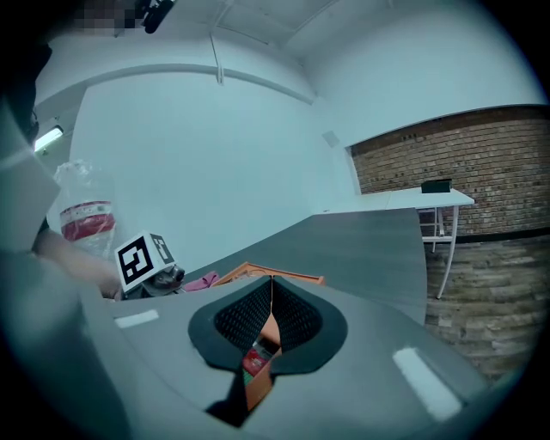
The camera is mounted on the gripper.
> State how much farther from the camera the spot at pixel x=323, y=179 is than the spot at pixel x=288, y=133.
23.8 cm
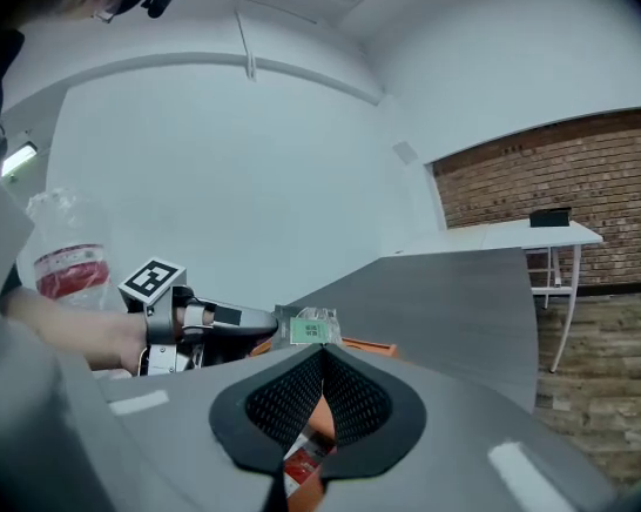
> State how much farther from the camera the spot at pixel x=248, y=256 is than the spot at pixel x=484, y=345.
46.2 cm
